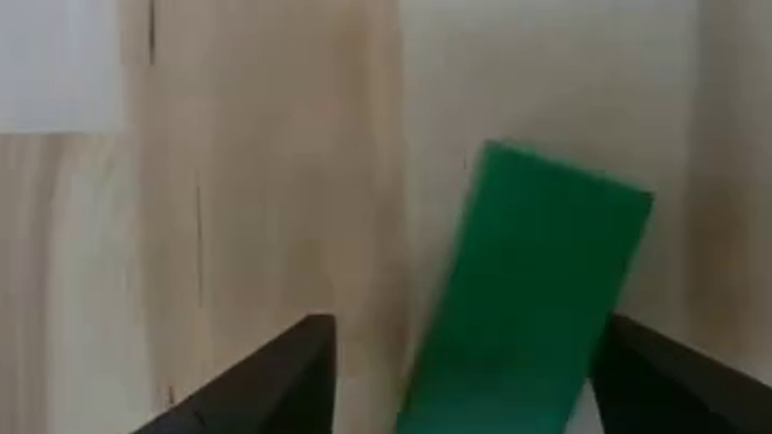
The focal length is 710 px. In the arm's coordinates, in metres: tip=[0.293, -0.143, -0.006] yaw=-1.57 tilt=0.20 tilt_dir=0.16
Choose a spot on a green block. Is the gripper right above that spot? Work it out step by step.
Green block: at (554, 220)
Going straight down, the gripper lands at: (468, 342)
Gap right in the picture ~ 0.011 m
Gap up in the picture ~ 0.020 m
Picture right, in the arm's axes = (cos(yaw), sin(yaw)) = (cos(-1.57), sin(-1.57)) = (0.001, -1.000)
Picture up, in the arm's axes = (-sin(yaw), cos(yaw)) = (1.000, 0.001)
Move = gap right * picture right + gap up * picture up = 0.011 * (0.001, -1.000) + 0.020 * (1.000, 0.001) = (0.020, -0.011) m
Goal = tip + move = (0.293, -0.143) + (0.020, -0.011) = (0.313, -0.154) m
Distance to move = sqrt(0.020**2 + (-0.011)**2) = 0.023 m
Lined up (within 0.02 m)? 0.023 >= 0.02, so no
